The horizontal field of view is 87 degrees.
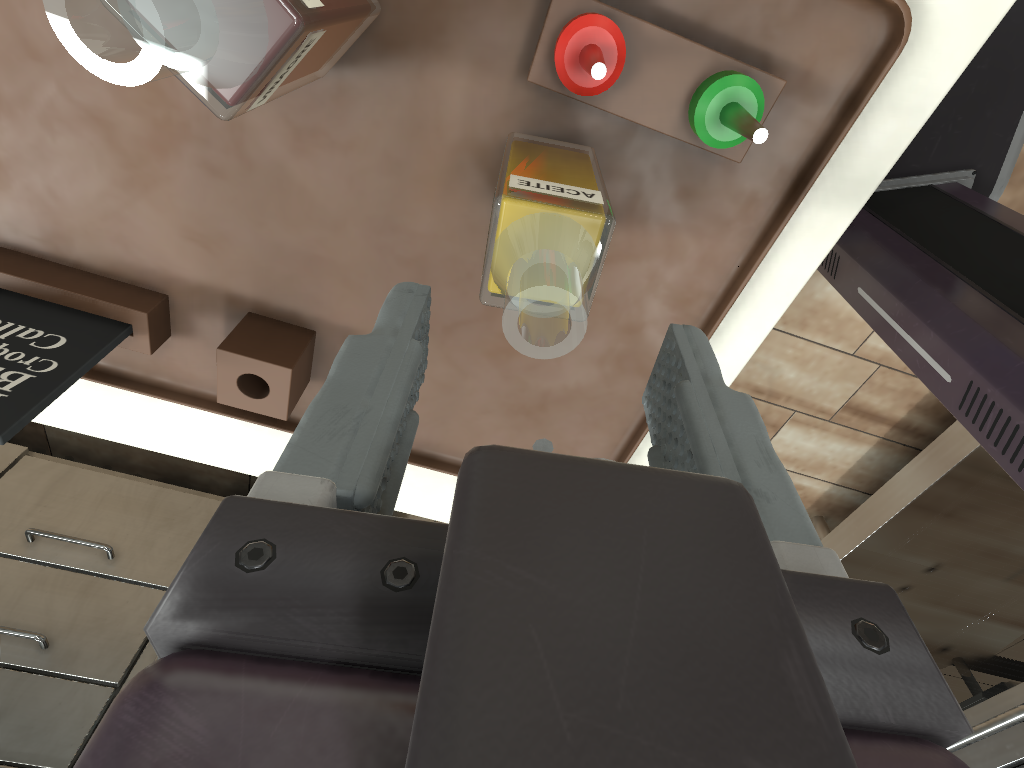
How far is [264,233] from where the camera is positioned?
0.288 meters

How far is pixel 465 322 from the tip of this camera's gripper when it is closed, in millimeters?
164

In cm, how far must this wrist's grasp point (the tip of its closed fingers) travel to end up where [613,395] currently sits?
19.5

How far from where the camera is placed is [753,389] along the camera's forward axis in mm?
1427

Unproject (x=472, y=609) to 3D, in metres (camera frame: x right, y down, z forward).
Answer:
(-0.003, 0.017, 0.042)

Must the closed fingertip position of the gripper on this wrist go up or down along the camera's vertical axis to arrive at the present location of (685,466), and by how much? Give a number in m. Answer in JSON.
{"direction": "down", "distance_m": 0.030}

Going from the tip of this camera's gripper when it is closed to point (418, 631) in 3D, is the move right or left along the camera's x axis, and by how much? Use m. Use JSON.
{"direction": "left", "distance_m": 0.020}

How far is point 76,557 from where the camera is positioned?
1291 millimetres

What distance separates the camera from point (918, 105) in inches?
9.50

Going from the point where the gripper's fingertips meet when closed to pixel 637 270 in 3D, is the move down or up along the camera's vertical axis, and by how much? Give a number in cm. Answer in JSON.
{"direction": "up", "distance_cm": 5.0}

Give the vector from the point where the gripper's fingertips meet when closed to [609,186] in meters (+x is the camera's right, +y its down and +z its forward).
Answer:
(0.039, -0.086, 0.107)

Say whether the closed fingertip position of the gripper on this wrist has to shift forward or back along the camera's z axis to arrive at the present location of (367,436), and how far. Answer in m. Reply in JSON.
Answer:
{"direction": "back", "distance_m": 0.059}

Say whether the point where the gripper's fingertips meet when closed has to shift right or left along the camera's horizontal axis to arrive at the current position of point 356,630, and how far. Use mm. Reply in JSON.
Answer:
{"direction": "left", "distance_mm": 27}

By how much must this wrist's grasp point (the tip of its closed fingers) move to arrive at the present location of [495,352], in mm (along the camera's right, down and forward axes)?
(-19, -8, 170)

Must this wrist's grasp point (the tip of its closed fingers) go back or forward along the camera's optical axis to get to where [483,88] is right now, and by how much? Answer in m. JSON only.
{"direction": "forward", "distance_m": 0.084}

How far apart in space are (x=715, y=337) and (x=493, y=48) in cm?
19.4

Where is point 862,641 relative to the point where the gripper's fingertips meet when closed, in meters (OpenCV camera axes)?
(0.036, 0.044, -0.089)

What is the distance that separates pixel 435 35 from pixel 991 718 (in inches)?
56.00

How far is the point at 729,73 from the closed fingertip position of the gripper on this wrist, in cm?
14.3

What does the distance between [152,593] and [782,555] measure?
61.88 inches
